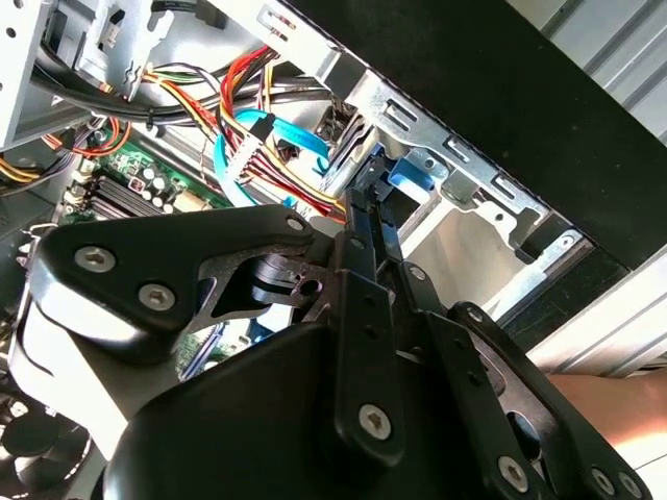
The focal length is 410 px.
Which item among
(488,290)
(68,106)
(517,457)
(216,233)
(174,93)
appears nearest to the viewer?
(517,457)

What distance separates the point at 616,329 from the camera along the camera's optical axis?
0.38 meters

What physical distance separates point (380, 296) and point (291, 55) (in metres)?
0.08

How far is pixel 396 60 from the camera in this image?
0.398 ft

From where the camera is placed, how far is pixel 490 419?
77 mm

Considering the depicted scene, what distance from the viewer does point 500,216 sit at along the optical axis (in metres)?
0.16

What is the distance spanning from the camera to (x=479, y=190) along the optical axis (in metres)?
0.16

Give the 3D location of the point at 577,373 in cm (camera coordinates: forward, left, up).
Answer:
(40.3, -24.3, -12.4)

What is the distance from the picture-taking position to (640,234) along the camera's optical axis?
143 millimetres

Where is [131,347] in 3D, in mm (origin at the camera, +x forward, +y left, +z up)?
(69, 34, -17)

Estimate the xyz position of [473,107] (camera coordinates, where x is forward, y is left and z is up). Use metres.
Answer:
(0.126, -0.044, 0.043)

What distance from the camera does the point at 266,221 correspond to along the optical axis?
0.355 ft

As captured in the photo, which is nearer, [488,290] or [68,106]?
[488,290]

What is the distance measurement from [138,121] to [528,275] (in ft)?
0.77

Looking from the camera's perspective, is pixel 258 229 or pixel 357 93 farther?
pixel 357 93

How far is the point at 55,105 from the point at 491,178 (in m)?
0.25

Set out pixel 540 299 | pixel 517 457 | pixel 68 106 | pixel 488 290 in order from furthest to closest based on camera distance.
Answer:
1. pixel 68 106
2. pixel 488 290
3. pixel 540 299
4. pixel 517 457

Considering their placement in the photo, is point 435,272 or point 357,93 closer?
point 357,93

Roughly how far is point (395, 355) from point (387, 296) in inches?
0.76

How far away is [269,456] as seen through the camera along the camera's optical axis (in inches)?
2.38

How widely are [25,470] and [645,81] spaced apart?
52.7cm

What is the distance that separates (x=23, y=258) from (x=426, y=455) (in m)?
0.37

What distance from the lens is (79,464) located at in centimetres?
32.8
